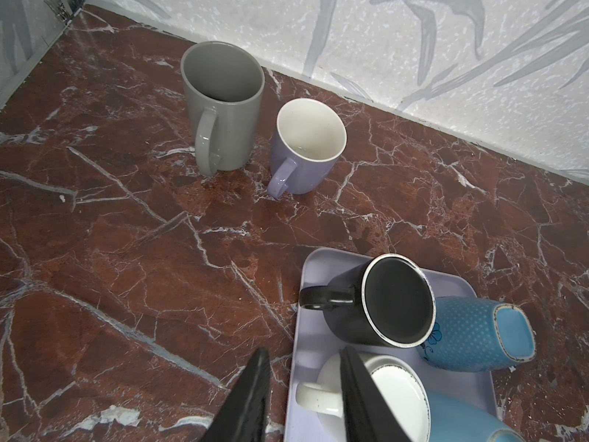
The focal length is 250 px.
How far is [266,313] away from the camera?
289 mm

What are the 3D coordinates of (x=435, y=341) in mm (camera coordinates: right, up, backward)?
(165, -132, -283)

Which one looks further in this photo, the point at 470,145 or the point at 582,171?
the point at 582,171

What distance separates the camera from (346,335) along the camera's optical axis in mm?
271

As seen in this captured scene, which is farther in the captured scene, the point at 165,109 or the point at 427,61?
the point at 427,61

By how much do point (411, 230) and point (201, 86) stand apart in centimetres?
34.5

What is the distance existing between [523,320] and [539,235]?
331 millimetres

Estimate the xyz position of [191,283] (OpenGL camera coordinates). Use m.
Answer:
(-0.114, -0.065, -0.281)

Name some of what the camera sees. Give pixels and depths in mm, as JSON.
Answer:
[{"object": "dotted blue mug", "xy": [476, 332], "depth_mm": 244}]

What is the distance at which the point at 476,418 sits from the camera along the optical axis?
0.718 feet

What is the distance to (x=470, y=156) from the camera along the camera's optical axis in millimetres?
489

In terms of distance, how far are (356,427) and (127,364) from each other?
0.848ft

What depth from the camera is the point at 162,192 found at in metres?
0.310

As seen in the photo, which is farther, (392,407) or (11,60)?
(11,60)

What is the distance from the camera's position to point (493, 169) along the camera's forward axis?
0.492m

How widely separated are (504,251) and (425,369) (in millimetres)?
264

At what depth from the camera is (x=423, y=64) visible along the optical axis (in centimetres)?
43.1

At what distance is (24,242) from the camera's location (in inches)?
10.16
